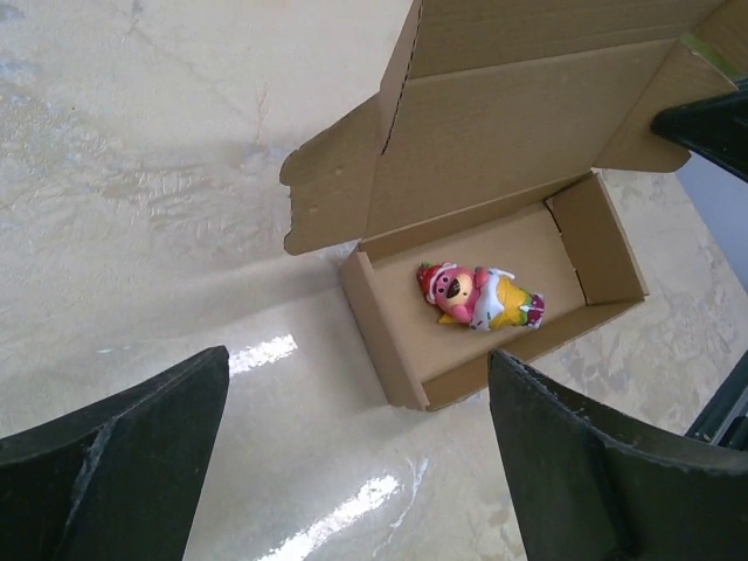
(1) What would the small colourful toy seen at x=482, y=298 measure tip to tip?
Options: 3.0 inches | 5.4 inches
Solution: 3.0 inches
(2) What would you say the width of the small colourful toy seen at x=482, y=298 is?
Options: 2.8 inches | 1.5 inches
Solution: 1.5 inches
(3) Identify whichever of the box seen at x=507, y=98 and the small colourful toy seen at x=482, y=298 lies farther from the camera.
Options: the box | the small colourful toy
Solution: the small colourful toy
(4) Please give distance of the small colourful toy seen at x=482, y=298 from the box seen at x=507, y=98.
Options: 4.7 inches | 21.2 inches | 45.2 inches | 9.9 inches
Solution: 4.7 inches
